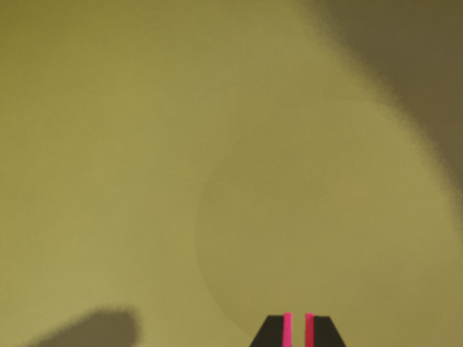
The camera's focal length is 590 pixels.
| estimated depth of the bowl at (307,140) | 5.9 inches. |
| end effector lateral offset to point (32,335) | Left: 2.6 inches. |
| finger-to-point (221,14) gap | 2.7 inches. |
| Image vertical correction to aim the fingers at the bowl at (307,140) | Up. |
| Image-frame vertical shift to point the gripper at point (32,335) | Down. |
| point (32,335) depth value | 5.7 inches. |
